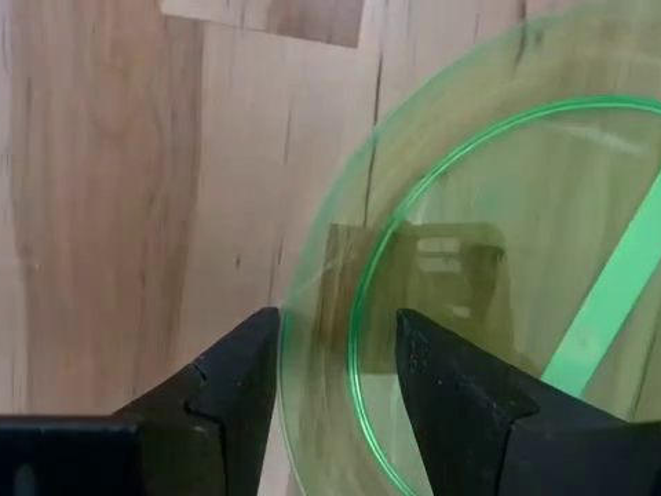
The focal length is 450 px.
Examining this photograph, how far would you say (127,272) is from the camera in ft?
0.347

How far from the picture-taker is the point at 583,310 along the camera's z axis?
0.124 m

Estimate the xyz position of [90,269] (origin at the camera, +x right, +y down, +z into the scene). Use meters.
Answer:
(-0.059, 0.005, 0.104)

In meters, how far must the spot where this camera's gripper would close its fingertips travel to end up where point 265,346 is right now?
0.031

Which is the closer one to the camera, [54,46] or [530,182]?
[54,46]

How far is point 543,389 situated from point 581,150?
0.073 metres

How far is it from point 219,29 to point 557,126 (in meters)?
0.085

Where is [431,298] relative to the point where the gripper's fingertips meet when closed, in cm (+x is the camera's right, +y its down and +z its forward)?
(2.3, -0.7, 0.8)

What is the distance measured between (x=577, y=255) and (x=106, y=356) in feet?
0.409

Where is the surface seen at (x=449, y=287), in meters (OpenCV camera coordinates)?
(0.031, 0.010, 0.118)

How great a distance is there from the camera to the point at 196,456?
0.145 feet

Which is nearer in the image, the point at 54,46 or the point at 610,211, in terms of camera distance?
the point at 54,46

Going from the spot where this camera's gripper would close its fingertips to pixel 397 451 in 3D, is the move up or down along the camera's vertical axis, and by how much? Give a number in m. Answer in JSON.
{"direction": "down", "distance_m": 0.036}

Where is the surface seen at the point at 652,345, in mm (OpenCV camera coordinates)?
(89, 27, 129)

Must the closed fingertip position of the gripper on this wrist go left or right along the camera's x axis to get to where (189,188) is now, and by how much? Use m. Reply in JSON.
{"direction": "left", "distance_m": 0.037}

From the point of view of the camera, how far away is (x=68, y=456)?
0.033 metres

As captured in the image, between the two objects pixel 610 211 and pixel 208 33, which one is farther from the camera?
pixel 610 211

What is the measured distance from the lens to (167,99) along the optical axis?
10.1 cm

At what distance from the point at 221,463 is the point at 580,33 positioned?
4.80 inches

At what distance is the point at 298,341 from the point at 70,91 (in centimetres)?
8.0

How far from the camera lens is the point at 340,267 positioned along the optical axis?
0.113m

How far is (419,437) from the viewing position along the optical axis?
3.56 inches

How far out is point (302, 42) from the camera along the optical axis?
0.338 ft

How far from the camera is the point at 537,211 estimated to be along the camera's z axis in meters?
0.117

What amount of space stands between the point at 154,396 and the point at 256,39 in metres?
0.080
